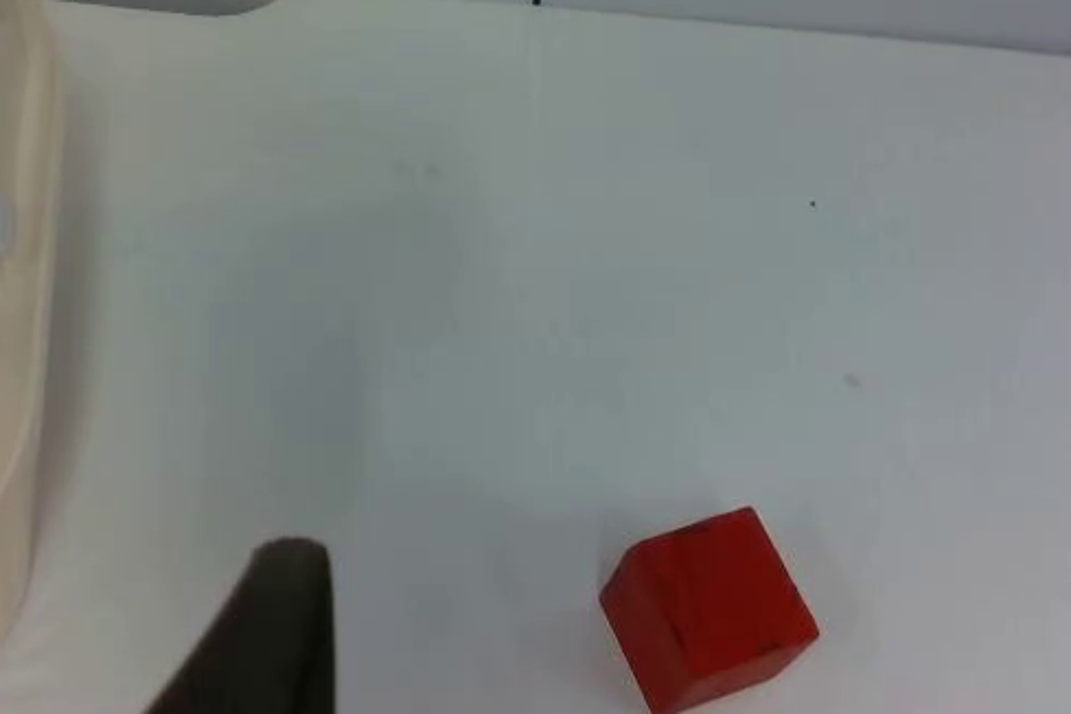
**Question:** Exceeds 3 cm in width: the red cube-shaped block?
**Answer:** Yes.

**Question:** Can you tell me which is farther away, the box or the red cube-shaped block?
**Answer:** The red cube-shaped block.

